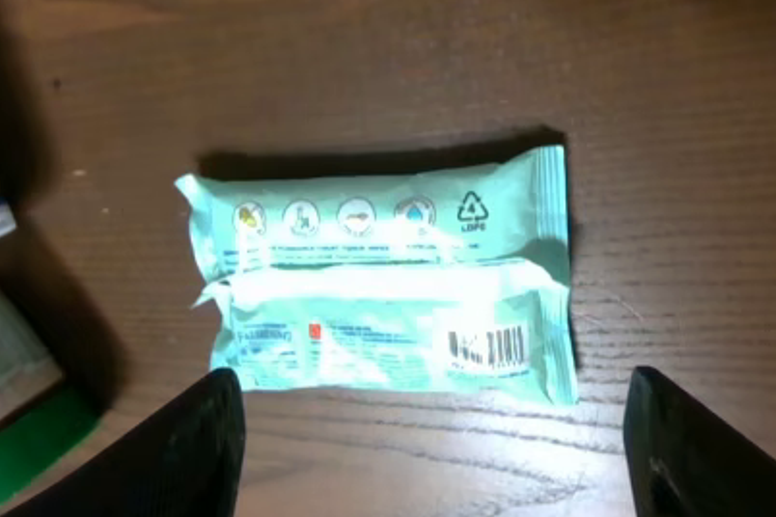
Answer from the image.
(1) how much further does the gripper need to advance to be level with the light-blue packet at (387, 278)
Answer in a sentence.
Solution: The gripper's remaining advance to be level with the light-blue packet at (387, 278) is 10.1 centimeters.
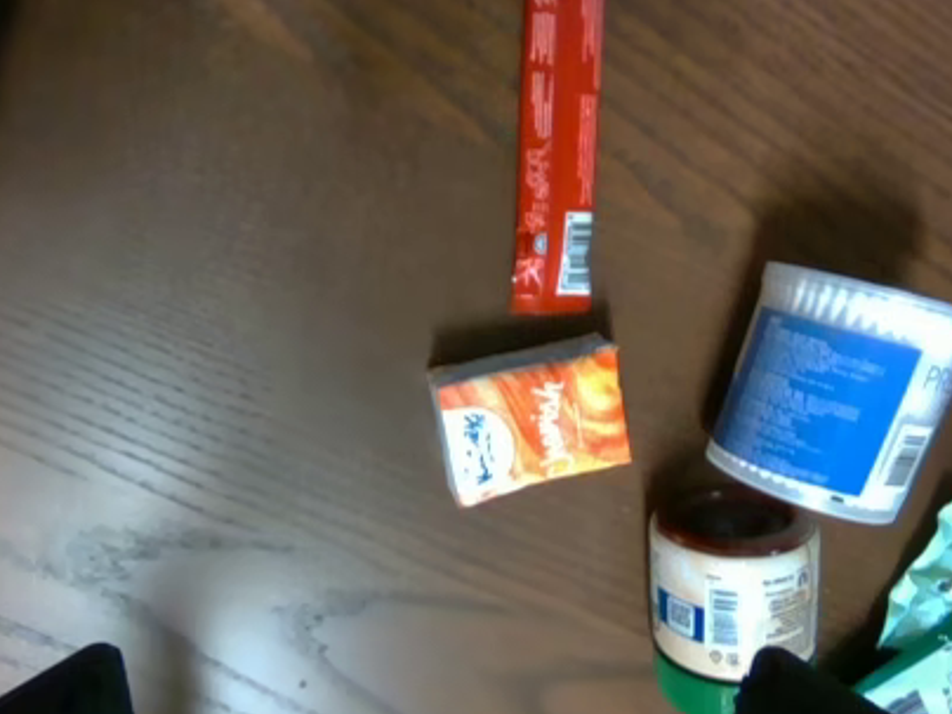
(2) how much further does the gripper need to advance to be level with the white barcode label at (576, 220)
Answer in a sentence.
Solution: The gripper's remaining advance to be level with the white barcode label at (576, 220) is 23.1 centimeters.
